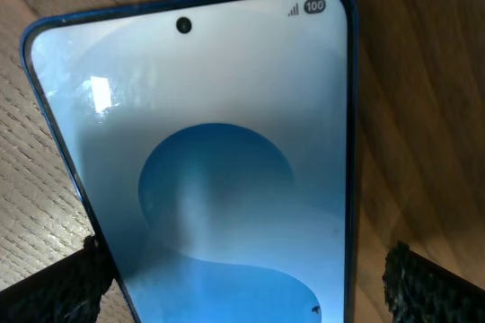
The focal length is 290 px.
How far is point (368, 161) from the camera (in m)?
0.089
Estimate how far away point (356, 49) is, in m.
0.074
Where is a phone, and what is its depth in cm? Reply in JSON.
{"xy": [194, 90], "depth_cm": 6.8}
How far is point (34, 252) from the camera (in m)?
0.095
